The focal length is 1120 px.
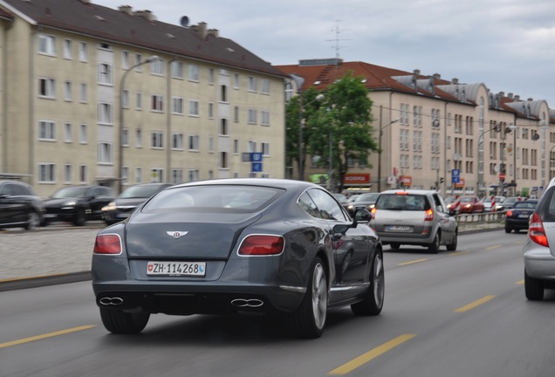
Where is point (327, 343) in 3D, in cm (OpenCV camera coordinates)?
(42, 129, 937)

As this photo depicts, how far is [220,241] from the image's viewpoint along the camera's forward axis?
896 cm

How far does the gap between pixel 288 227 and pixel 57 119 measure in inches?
2403

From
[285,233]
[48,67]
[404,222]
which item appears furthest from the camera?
[48,67]

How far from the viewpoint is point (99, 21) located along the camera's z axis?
7519 centimetres

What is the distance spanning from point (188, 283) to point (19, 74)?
59143mm

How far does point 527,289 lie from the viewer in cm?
1422

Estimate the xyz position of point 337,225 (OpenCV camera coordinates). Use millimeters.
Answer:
(563, 349, 10586)

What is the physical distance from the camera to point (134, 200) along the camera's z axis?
3794 cm

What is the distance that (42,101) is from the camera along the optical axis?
67312 mm

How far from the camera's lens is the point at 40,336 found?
32.2 ft

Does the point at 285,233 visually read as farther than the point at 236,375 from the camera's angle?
Yes

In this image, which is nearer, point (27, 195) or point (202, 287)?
point (202, 287)

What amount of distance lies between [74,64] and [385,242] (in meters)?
45.7

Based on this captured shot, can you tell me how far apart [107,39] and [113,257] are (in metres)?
65.3

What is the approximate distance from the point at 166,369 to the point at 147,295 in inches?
50.3

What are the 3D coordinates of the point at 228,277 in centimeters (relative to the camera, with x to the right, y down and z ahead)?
(-39, 71, 887)

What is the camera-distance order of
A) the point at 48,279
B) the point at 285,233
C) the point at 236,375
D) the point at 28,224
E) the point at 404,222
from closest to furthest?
the point at 236,375 < the point at 285,233 < the point at 48,279 < the point at 404,222 < the point at 28,224

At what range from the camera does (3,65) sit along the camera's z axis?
213 ft

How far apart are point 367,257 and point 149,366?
412 centimetres

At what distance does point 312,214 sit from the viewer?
1020 centimetres

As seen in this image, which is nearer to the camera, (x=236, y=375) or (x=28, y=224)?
(x=236, y=375)

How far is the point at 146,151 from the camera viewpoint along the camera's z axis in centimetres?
7788
